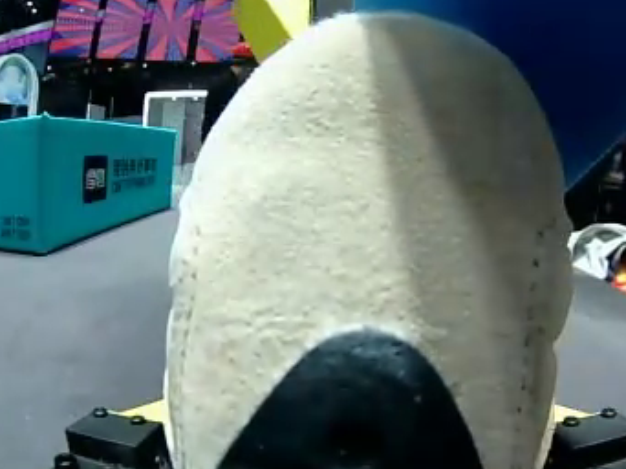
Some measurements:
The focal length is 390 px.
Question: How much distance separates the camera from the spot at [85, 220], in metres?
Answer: 0.406

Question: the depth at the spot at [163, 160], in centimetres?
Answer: 61.8

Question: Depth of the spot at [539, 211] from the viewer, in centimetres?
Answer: 5.1

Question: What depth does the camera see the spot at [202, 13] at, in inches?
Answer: 183.8

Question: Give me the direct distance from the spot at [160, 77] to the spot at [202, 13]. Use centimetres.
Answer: 106.4

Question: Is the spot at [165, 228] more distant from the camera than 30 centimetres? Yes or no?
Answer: Yes

